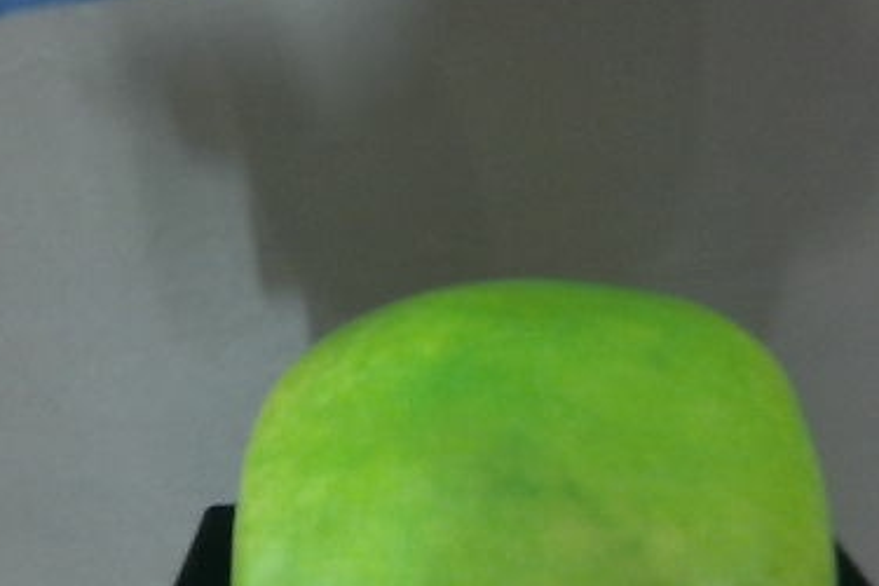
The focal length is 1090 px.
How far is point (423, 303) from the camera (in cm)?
15.2
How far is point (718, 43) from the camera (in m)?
0.166
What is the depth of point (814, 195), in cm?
17.8
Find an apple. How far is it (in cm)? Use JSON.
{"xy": [535, 495], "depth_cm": 12.9}
